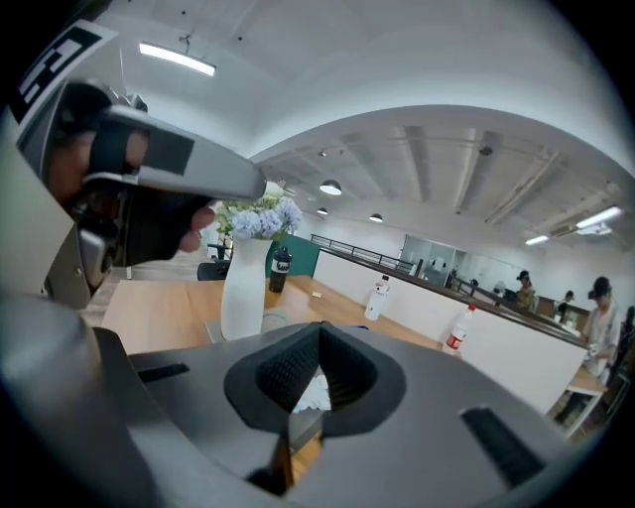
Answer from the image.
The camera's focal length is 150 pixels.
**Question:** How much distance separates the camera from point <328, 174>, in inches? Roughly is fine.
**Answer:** 208in

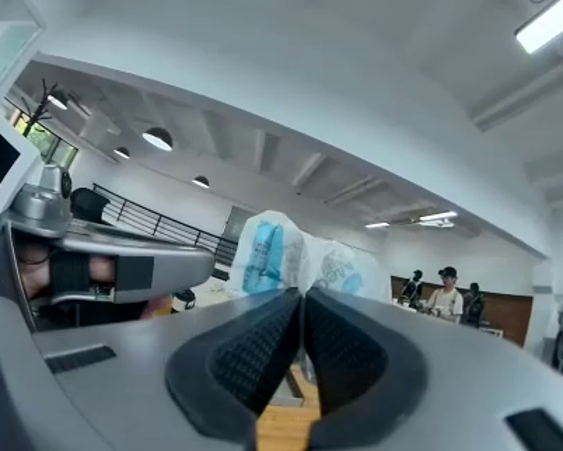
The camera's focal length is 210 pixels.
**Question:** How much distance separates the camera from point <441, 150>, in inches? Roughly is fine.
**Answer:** 67in

